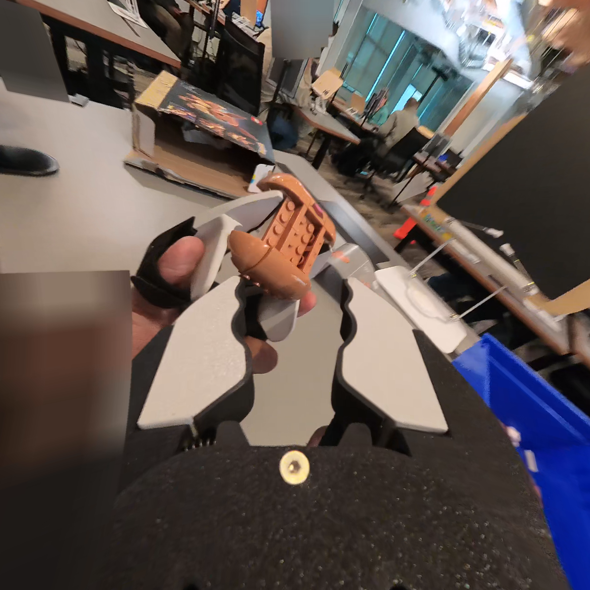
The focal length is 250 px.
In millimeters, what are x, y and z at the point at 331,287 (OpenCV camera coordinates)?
(68, -15, 460)

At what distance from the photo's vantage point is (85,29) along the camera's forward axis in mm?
1099

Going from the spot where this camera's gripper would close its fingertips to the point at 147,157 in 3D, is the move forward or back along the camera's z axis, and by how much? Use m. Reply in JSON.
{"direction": "forward", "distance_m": 0.306}

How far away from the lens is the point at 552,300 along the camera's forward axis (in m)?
0.451

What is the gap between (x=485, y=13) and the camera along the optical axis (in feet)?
14.407

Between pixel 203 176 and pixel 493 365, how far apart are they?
24.45 inches

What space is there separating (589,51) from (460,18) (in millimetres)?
2193

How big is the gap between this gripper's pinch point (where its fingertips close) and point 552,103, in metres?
0.649

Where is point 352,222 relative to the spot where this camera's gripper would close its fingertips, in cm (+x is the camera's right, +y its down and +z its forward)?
(16.6, -19.9, 56.6)

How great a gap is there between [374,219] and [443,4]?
4.853 meters

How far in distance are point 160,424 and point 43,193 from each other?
409 millimetres

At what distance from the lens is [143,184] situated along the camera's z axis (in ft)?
1.340

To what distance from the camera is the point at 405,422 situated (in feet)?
0.204

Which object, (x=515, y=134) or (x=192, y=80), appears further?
(x=192, y=80)

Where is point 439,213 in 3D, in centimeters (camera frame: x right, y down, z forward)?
(32.2, -18.2, 55.0)

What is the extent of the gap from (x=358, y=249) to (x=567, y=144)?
397 millimetres

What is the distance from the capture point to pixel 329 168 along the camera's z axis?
4.052 meters

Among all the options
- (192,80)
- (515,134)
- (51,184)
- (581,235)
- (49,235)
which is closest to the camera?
(49,235)

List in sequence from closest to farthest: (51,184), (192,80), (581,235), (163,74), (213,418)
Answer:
(213,418), (51,184), (581,235), (163,74), (192,80)

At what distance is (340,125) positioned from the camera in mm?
2631

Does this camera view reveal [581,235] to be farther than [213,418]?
Yes

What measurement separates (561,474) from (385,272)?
426 mm

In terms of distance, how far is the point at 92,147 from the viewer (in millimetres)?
410

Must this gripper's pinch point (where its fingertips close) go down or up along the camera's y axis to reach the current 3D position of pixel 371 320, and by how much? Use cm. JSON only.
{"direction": "down", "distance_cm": 1.9}

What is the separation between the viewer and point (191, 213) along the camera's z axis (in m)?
0.414

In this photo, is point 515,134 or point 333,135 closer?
point 515,134

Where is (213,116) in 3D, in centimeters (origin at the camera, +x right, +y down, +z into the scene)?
(-17.6, -38.3, 53.2)
